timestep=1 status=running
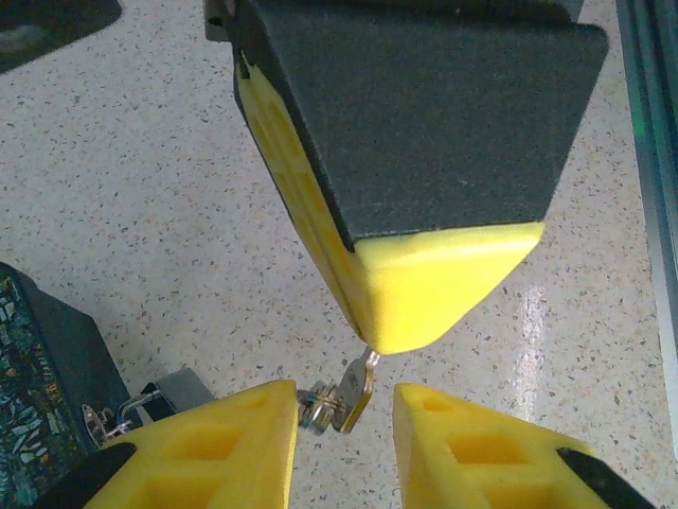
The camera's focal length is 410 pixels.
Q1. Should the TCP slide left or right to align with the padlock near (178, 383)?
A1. left

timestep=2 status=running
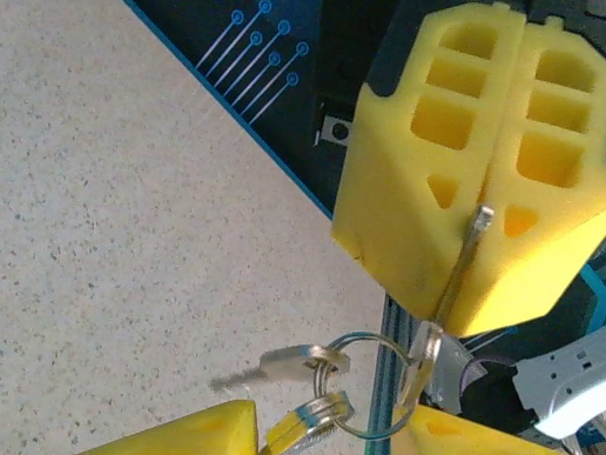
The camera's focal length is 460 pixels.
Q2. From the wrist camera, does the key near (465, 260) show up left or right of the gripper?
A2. right

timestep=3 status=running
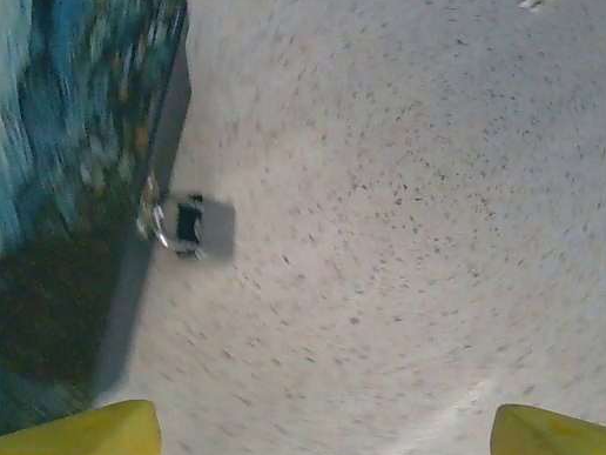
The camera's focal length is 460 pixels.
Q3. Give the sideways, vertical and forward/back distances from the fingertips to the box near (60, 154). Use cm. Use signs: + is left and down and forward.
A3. [+9.0, -3.5, +8.4]

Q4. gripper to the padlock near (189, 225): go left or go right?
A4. left

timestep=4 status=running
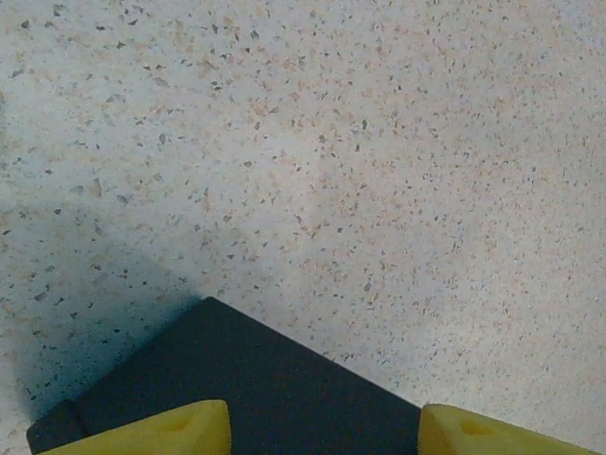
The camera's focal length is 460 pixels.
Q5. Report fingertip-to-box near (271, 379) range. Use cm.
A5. 4.7

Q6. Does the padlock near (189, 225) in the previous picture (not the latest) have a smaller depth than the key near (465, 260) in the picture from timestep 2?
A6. no

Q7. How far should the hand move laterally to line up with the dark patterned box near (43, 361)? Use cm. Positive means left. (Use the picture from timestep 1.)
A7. +11.6

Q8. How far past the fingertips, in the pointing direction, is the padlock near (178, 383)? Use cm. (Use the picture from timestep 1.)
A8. 8.8

